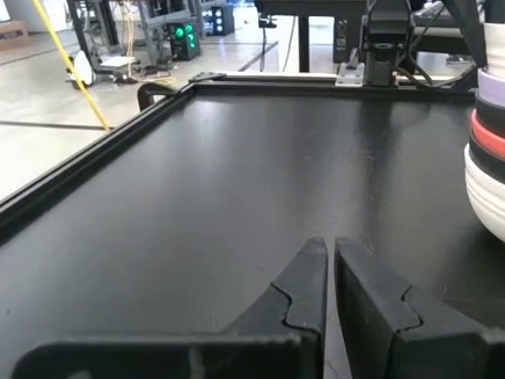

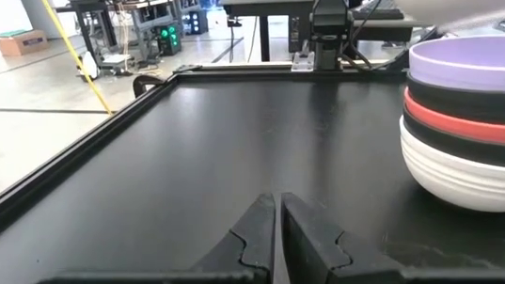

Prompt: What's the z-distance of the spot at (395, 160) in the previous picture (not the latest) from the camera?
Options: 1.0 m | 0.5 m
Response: 0.5 m

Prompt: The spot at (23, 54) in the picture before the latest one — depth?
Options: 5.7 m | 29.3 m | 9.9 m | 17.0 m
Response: 5.7 m

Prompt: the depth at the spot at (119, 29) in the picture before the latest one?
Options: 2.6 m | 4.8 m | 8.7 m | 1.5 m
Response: 4.8 m

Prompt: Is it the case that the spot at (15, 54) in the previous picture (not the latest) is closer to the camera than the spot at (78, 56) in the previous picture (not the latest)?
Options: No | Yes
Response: No

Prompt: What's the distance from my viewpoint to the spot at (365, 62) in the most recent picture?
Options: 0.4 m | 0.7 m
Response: 0.7 m

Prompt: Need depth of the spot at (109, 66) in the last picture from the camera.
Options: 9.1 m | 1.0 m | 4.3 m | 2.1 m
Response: 4.3 m

